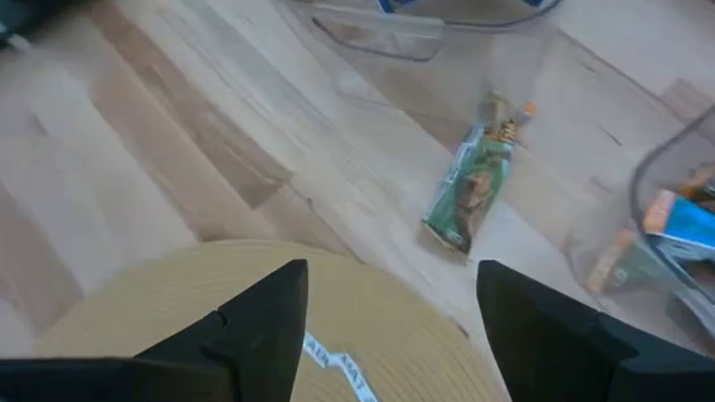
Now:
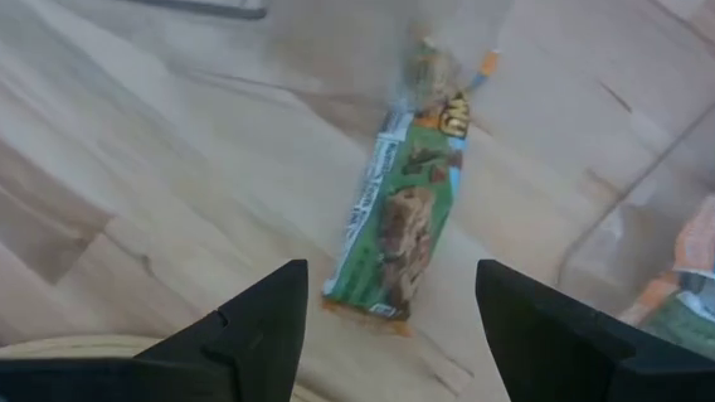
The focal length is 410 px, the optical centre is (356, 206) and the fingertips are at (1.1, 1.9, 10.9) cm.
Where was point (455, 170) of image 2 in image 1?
[506, 161]
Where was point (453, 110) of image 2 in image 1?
[507, 128]
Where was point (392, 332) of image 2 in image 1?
[458, 256]
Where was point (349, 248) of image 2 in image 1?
[438, 200]
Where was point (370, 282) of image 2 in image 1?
[450, 219]
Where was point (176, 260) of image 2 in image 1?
[329, 202]
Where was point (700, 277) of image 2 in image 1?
[656, 236]
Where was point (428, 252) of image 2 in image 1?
[486, 207]
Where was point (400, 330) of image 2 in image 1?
[464, 254]
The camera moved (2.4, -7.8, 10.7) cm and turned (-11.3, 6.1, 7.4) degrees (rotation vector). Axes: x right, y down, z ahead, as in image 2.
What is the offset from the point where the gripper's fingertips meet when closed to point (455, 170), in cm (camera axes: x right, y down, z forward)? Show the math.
Match in image 1: (506, 161)
Lens distortion: small
Without the rotation = (506, 161) rotated by (11.3, -6.1, -7.4) degrees = (452, 62)
Disparity in y = 62 - 170 = -108 px
Pixels from centre = 62 - 206 = -144 px
Depth = (focal length · move down - pixels from centre · move ahead) / disparity = (410 · (-7.8) - (-144) · 10.7) / (-108) = (-3198 - (-1540.8)) / (-108) = -1657.2 / (-108) = 15.3 cm
Right of the camera = (x - centre x) · depth / focal length = (455 - 356) · 15.3 / 410 = 3.7 cm
Down from the camera = (y - centre y) · depth / focal length = (170 - 206) · 15.3 / 410 = -1.3 cm
Offset = (right, down, depth) - fingertips = (3.7, -1.3, 15.3) - (1.1, 1.9, 10.9) = (2.6, -3.2, 4.4) cm
Between the fingers? no
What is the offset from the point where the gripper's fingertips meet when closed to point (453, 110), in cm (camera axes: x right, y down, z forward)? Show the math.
Match in image 1: (507, 128)
Lens distortion: small
Without the rotation = (507, 128) rotated by (11.3, -6.1, -7.4) degrees = (450, 27)
Disparity in y = 27 - 110 = -83 px
Pixels from centre = 27 - 206 = -179 px
Depth = (focal length · move down - pixels from centre · move ahead) / disparity = (410 · (-7.8) - (-179) · 10.7) / (-83) = (-3198 - (-1915.3)) / (-83) = -1282.7 / (-83) = 15.5 cm
Right of the camera = (x - centre x) · depth / focal length = (453 - 356) · 15.5 / 410 = 3.7 cm
Down from the camera = (y - centre y) · depth / focal length = (110 - 206) · 15.5 / 410 = -3.6 cm
Offset = (right, down, depth) - fingertips = (3.7, -3.6, 15.5) - (1.1, 1.9, 10.9) = (2.6, -5.5, 4.6) cm
Between the fingers? no
